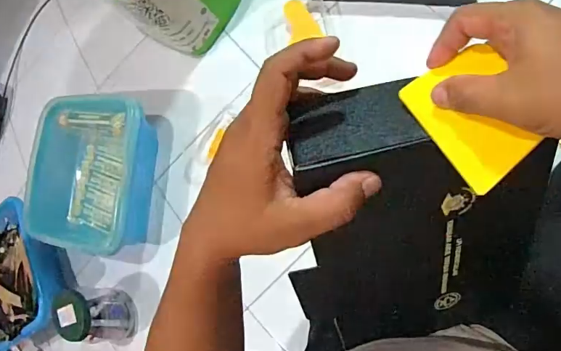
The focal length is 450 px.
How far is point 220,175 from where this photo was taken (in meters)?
0.297

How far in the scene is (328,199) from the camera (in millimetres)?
277

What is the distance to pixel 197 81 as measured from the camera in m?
0.843

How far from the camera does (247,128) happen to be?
0.926 ft

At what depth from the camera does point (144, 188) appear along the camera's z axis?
2.590ft

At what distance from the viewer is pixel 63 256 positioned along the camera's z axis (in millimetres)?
872
